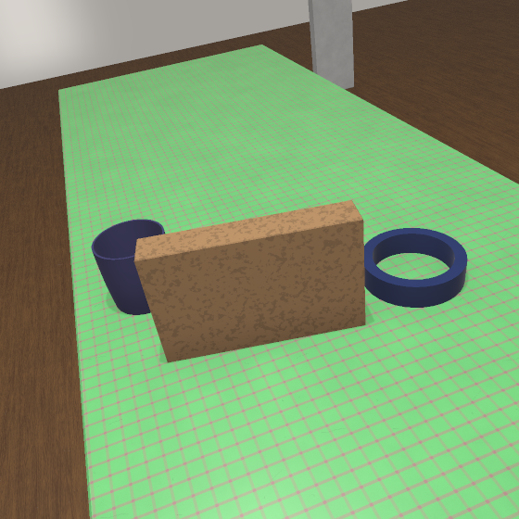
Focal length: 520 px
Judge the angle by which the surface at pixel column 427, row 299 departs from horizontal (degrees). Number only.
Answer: 90
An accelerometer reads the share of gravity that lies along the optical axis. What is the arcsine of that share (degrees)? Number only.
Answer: 35
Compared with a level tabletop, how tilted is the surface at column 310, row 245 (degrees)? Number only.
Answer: 90
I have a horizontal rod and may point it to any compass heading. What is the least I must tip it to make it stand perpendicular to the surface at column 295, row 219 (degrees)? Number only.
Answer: 90
